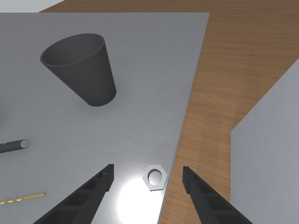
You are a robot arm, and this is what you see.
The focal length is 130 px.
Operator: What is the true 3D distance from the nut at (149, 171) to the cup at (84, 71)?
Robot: 15.1 centimeters
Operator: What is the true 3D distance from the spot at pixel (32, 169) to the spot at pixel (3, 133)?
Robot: 11.0 centimeters
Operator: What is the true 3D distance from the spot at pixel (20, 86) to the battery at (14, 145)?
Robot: 18.6 centimeters
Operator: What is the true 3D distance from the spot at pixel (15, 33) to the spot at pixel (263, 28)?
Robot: 268.2 centimeters
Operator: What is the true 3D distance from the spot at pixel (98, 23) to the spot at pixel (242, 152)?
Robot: 94.8 centimeters
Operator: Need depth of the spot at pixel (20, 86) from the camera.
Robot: 29.7 centimeters
